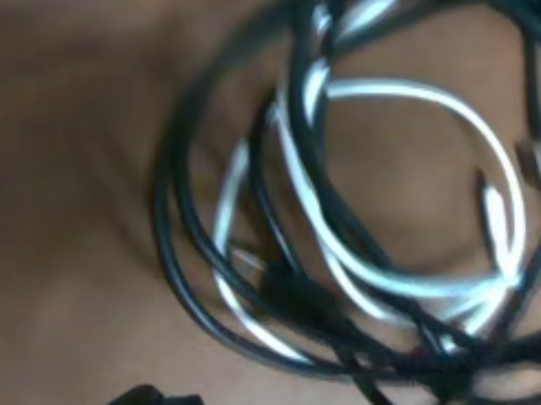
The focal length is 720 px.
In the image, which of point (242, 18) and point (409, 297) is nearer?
point (409, 297)

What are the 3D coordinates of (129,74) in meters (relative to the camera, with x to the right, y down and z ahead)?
(-0.045, -0.043, 0.255)

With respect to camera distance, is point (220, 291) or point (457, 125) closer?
point (220, 291)

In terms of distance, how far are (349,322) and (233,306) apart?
37 millimetres

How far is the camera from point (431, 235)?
0.832ft

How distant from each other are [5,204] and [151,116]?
51 millimetres

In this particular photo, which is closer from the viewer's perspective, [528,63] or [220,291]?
[220,291]

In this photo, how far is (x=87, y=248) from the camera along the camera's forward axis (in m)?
0.24

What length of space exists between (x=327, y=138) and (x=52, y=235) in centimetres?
9.2

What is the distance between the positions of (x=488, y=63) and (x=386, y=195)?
0.07 meters

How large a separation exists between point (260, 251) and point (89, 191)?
0.06m

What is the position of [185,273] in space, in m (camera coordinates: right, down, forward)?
(-0.025, 0.022, 0.244)

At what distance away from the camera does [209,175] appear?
25.1 cm

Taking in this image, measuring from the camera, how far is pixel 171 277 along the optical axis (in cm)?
24.0

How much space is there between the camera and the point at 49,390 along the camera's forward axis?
0.23m

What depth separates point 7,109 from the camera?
0.25 m

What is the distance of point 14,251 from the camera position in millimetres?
241

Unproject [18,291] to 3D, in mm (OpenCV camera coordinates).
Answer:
(-72, 26, 239)

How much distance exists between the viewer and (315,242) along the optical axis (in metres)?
0.25

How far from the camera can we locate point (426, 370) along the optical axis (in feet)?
0.76
